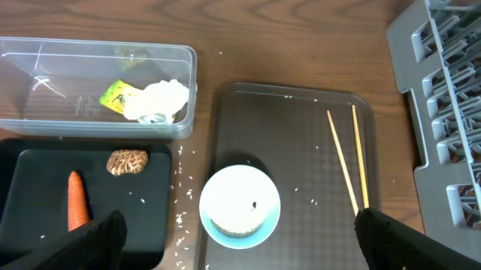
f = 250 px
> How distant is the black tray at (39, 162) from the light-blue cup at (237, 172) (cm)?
32.7 centimeters
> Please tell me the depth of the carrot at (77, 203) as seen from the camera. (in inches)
14.5 inches
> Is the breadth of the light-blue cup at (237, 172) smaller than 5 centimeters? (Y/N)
N
